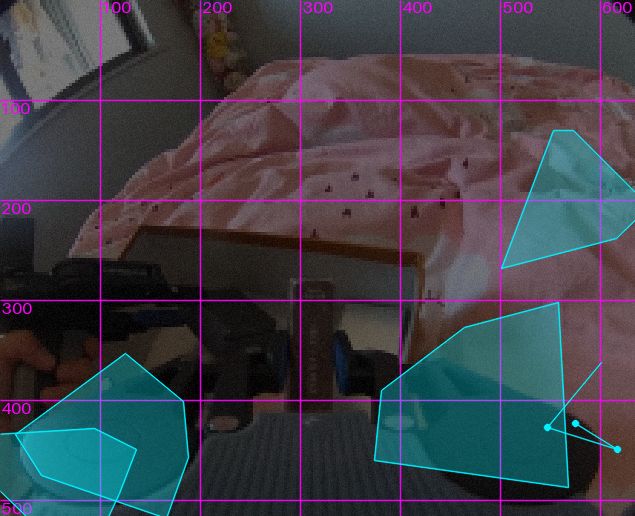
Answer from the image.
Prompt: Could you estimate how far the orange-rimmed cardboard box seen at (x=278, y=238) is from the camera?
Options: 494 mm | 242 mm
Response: 242 mm

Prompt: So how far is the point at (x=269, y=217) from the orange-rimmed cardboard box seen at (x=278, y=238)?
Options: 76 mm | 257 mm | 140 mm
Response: 140 mm

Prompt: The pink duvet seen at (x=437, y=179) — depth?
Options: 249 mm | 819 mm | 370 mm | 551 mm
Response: 370 mm

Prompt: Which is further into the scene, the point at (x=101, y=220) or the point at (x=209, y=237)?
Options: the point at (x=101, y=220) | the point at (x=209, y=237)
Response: the point at (x=101, y=220)

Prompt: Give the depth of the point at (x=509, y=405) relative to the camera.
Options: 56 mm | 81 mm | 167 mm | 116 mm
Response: 56 mm

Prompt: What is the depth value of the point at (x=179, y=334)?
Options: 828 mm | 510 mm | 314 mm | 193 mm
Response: 314 mm

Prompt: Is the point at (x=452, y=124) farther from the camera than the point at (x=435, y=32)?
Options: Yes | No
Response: No

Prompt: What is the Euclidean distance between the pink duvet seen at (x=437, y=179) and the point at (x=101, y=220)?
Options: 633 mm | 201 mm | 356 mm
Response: 633 mm

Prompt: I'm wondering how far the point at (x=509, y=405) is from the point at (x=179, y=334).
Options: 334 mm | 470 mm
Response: 334 mm

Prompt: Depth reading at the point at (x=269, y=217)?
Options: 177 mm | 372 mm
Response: 372 mm

